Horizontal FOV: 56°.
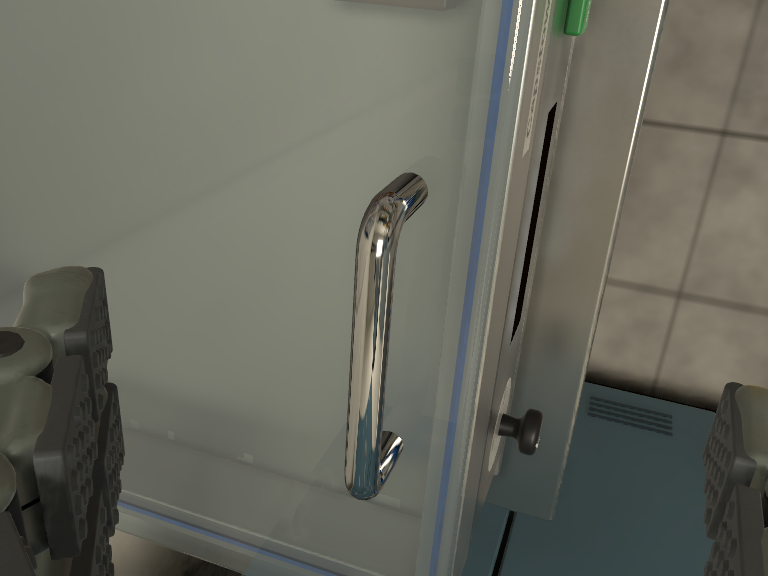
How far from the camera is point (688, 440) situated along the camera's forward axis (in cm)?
120.5

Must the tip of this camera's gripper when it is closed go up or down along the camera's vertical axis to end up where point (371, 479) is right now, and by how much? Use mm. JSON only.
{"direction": "down", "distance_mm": 55}

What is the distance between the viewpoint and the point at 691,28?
1156 millimetres

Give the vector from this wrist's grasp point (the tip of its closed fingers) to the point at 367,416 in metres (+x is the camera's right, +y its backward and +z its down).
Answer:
(-0.012, -0.125, 0.027)

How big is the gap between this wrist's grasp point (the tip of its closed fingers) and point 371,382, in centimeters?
12.0

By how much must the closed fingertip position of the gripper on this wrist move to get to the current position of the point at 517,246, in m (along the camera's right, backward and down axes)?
(0.058, -0.199, -0.041)

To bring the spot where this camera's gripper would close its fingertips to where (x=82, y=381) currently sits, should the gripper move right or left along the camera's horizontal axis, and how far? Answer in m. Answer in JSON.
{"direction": "left", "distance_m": 0.050}

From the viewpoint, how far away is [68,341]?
4.50 inches

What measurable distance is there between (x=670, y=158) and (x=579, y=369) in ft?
2.905

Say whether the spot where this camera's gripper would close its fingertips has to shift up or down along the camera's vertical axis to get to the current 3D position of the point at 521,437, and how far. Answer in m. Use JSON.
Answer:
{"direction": "down", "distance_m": 0.068}

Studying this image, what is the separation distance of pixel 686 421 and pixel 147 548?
91.0 cm

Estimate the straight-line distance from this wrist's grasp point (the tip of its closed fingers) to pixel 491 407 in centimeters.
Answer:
24.8

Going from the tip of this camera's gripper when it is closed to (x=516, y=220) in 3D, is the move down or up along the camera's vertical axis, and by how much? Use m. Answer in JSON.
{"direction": "up", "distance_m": 0.051}

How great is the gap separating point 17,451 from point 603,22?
388mm

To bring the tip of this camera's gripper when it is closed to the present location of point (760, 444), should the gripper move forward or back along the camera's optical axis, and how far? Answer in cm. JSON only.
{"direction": "back", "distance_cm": 2.5}

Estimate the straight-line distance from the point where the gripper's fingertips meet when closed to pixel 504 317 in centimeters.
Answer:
21.3

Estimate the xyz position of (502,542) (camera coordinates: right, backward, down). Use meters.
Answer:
(0.164, -1.000, 0.353)

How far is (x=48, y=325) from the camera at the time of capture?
114mm

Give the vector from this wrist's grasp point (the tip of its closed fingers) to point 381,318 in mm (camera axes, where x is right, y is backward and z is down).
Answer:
(-6, -108, -10)

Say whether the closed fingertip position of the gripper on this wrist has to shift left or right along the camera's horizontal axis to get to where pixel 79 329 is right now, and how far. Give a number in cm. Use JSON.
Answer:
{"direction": "left", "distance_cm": 5.4}
